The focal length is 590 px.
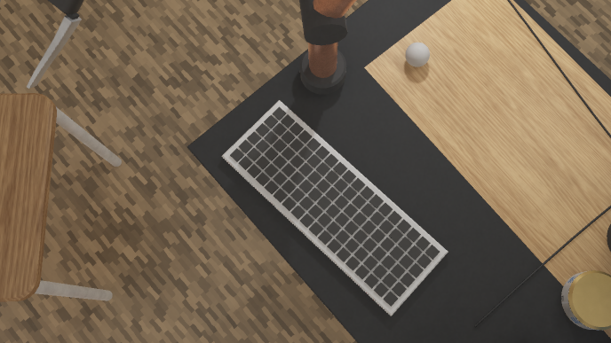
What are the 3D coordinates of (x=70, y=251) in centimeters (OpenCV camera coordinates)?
(-65.4, 22.3, 165.8)

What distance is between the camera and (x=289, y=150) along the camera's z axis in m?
0.922

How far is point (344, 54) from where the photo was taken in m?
0.979

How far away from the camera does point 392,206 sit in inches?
35.34

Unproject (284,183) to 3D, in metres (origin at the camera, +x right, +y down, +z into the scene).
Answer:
(-0.032, 0.018, 0.912)

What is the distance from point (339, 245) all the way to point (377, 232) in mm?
61

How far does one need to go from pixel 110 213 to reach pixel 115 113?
0.302 metres

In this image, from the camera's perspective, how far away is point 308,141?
0.928m

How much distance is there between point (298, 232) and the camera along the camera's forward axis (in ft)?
2.972

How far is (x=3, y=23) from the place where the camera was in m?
1.842

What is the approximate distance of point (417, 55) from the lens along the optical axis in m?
0.934

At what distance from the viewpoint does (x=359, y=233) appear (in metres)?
0.886

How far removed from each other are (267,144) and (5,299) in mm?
656

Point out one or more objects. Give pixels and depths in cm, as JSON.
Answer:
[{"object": "keyboard", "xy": [336, 206], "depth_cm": 89.7}, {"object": "ball", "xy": [417, 54], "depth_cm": 93.4}]
